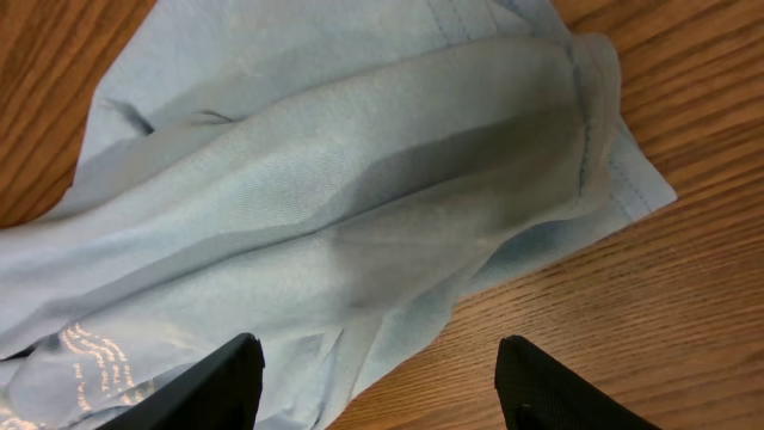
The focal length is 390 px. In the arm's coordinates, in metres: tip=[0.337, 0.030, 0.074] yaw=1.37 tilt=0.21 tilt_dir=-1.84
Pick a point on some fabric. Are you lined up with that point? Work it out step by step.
Fabric: pixel (359, 154)
Going straight down, the gripper lands at: (410, 249)
Gap right in the picture ≈ -0.021 m
Gap up in the picture ≈ 0.032 m
Picture right, in the arm's axes = (cos(yaw), sin(yaw)) = (cos(1.37), sin(1.37)) = (0.199, 0.980)
Picture up, in the arm's axes = (-sin(yaw), cos(yaw)) = (-0.980, 0.199)
Move = gap right · picture right + gap up · picture up = -0.021 · (0.199, 0.980) + 0.032 · (-0.980, 0.199) = (-0.036, -0.014) m
Goal = tip + move = (0.337, 0.030) + (-0.036, -0.014) = (0.301, 0.016) m
Distance to move = √((-0.036)² + (-0.014)²) = 0.039 m
Lined up (within 0.02 m)? 0.039 ≥ 0.02, so no
